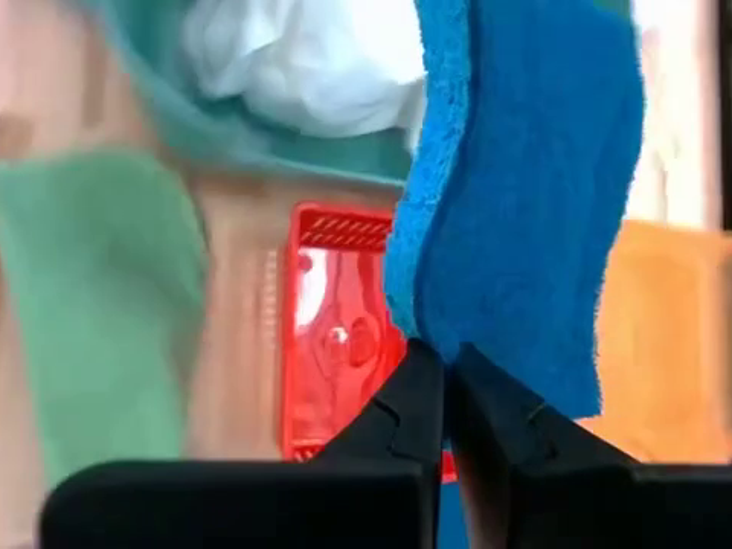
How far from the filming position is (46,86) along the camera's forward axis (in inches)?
10.44

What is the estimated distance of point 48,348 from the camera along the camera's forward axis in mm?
210

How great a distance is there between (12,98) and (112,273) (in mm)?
103

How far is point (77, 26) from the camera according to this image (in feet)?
0.895

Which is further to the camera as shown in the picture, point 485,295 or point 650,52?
point 650,52

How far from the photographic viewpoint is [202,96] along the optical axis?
0.292 meters

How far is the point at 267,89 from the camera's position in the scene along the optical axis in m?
0.282

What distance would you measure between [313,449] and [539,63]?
262mm

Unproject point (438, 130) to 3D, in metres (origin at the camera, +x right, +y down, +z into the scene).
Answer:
(0.015, -0.030, 0.103)

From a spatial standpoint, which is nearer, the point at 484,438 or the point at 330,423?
the point at 484,438

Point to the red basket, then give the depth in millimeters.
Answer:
(339, 343), 319 millimeters

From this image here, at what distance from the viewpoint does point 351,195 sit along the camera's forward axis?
33.1 cm

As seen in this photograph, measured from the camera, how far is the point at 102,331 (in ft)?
0.746

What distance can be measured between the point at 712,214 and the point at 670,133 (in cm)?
10.3

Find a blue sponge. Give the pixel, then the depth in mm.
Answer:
[520,183], 108 mm

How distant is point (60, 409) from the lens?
207mm

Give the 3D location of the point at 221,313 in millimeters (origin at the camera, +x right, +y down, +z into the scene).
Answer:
(-83, 23, 294)

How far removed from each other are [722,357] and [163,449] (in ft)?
1.645

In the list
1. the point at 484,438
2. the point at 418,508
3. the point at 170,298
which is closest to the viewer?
the point at 418,508
